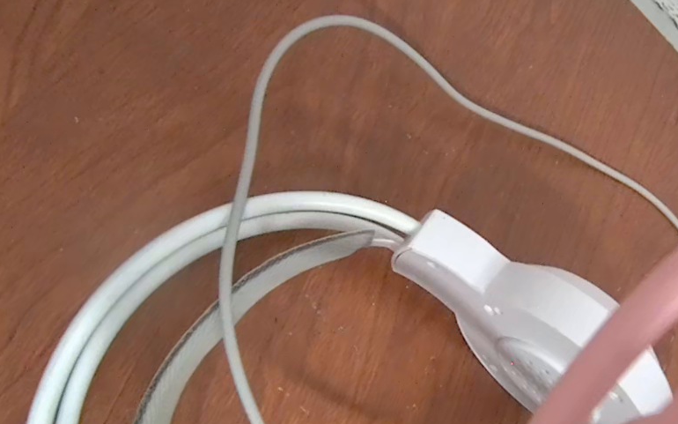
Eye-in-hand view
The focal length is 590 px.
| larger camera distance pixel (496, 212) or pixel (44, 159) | Pixel (496, 212). |
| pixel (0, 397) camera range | 23 cm. |
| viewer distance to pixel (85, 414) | 23 cm. |
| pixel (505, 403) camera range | 28 cm. |
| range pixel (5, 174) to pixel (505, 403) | 22 cm. |
